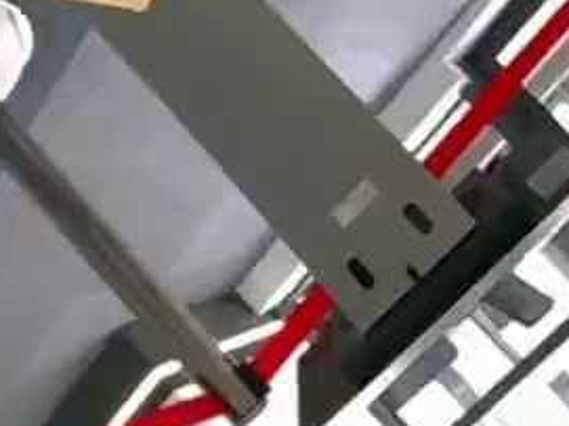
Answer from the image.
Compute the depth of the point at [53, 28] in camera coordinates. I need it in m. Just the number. 1.93
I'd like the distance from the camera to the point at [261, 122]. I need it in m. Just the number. 1.22
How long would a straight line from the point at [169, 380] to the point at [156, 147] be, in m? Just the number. 1.07
